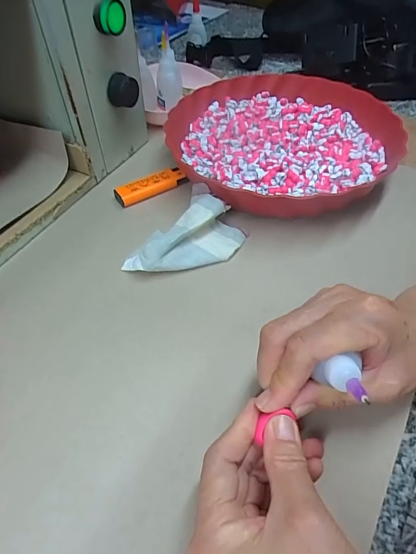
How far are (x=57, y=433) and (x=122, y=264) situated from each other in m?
0.15

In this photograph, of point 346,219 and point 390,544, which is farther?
point 346,219

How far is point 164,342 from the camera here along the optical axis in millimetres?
284

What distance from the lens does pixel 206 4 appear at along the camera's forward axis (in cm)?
86.5

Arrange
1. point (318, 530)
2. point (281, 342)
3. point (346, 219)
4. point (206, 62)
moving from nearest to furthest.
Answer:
1. point (318, 530)
2. point (281, 342)
3. point (346, 219)
4. point (206, 62)

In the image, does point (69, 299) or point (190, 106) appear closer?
point (69, 299)

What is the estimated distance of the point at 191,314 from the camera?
0.982 feet

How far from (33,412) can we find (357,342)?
21.3 cm

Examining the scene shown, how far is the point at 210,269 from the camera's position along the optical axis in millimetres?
329

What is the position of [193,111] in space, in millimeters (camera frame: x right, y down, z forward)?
(-18, -201, 455)

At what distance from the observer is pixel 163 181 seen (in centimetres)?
40.2

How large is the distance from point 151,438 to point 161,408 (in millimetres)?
20

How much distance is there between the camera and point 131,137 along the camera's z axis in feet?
1.45

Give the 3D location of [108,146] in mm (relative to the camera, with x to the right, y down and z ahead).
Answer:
(-109, -143, 411)

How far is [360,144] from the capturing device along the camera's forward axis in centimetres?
43.4

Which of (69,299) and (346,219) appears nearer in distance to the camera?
(69,299)

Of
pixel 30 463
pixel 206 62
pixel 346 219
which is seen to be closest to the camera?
pixel 30 463

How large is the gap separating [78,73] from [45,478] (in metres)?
0.33

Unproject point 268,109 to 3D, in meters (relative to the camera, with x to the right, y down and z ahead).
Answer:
(0.075, -0.207, 0.463)

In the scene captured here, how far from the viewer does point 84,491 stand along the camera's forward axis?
0.23 meters

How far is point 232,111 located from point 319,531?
0.43m

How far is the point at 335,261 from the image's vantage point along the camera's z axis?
1.137 feet

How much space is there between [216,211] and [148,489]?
0.22 meters
